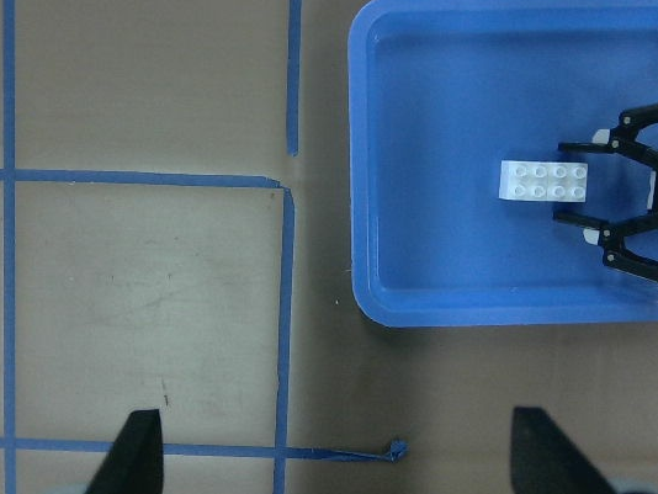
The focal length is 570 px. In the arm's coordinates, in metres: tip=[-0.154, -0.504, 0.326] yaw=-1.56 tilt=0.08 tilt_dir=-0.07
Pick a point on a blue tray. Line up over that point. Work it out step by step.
Blue tray: pixel (468, 83)
Spot straight below the gripper: (310, 262)
Gap right in the image ≈ 0.137 m
Gap up in the image ≈ 0.150 m
Image right, in the arm's axes = (cos(yaw), sin(yaw)) = (cos(-1.56), sin(-1.56)) = (0.011, -1.000)
Image up, in the arm's axes = (-sin(yaw), cos(yaw)) = (1.000, 0.011)
Move = gap right · image right + gap up · image up = 0.137 · (0.011, -1.000) + 0.150 · (1.000, 0.011) = (0.152, -0.135) m
Goal = tip + move = (-0.154, -0.504) + (0.152, -0.135) = (-0.002, -0.639) m
Length of the move = √(0.152² + (-0.135)²) = 0.203 m
Lined up to begin with (within 0.02 m)? 0.203 ≥ 0.02, so no
